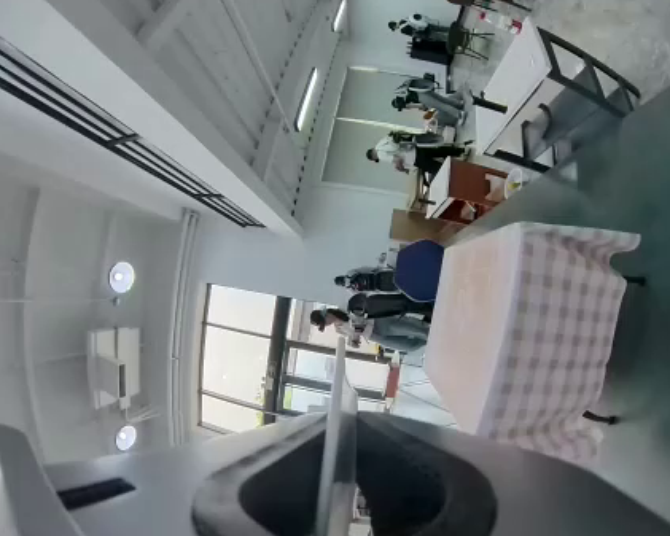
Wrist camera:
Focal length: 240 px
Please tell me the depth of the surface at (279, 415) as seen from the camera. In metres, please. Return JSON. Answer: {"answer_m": 4.42}
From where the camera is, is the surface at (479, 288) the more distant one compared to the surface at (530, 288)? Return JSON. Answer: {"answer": true}
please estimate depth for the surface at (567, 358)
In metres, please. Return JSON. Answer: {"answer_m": 0.46}
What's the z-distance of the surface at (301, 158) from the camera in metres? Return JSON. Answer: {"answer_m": 4.43}
